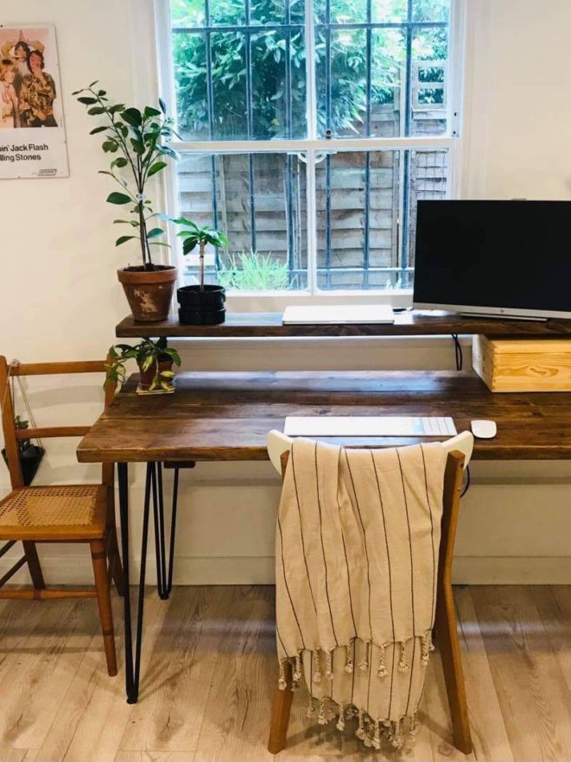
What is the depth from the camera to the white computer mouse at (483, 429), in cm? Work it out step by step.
Edges: (471, 429), (497, 429)
True size parallel to the image plane ~ 6.2 cm
Size in the image = 497 - 471 = 26 px
Focal length ~ 780 px
Distance = focal length * true size / size in the image = 780 * 6.2 / 26 = 186.0 cm
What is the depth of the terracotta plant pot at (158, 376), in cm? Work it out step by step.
Edges: (138, 373), (175, 373)
True size parallel to the image plane ~ 10.1 cm
Size in the image = 175 - 138 = 37 px
Distance = focal length * true size / size in the image = 780 * 10.1 / 37 = 212.9 cm
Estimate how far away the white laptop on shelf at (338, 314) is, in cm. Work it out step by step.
Edges: (282, 314), (394, 314)
True size parallel to the image plane ~ 31.7 cm
Size in the image = 394 - 282 = 112 px
Distance = focal length * true size / size in the image = 780 * 31.7 / 112 = 220.8 cm
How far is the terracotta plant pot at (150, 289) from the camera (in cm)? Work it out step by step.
Edges: (117, 276), (176, 276)
True size parallel to the image plane ~ 16.4 cm
Size in the image = 176 - 117 = 59 px
Distance = focal length * true size / size in the image = 780 * 16.4 / 59 = 216.8 cm
